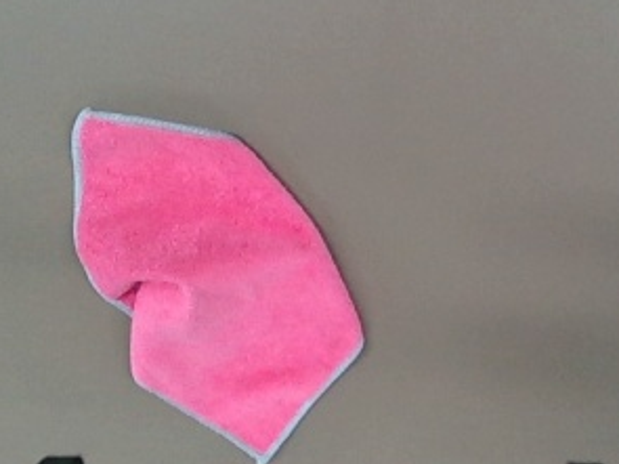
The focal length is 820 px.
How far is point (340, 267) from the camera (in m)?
0.566
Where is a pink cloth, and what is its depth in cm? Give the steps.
Pixel: (194, 238)
Endpoints: (139, 119), (288, 434)
Apparent span = √((288 − 139)² + (434 − 119)²) = 348 px
True span ≈ 25.0 cm
Depth = focal length × true span ÷ apparent span = 820 × 25.0 ÷ 348 = 58.9 cm
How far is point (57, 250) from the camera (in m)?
0.569
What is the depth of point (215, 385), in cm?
58.7
